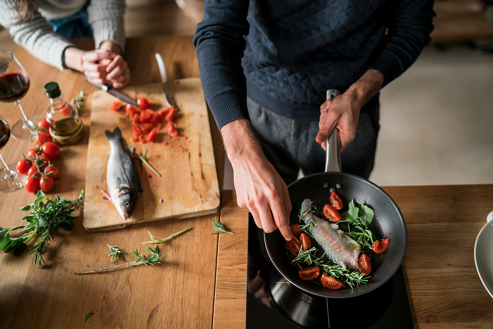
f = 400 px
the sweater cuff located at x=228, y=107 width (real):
0.074 metres
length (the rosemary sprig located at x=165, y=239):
0.112 metres
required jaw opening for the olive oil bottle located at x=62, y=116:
0.079 metres
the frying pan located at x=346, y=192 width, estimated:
0.287 metres
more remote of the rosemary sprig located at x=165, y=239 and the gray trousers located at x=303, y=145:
the gray trousers
